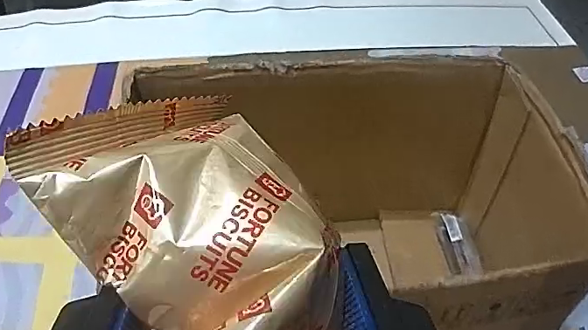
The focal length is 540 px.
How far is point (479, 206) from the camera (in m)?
0.35
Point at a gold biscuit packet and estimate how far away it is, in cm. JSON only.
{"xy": [198, 222], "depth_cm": 9.2}
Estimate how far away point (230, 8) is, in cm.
64.2
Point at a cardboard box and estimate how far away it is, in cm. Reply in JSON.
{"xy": [402, 139], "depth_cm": 33.6}
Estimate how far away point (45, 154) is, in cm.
9.6
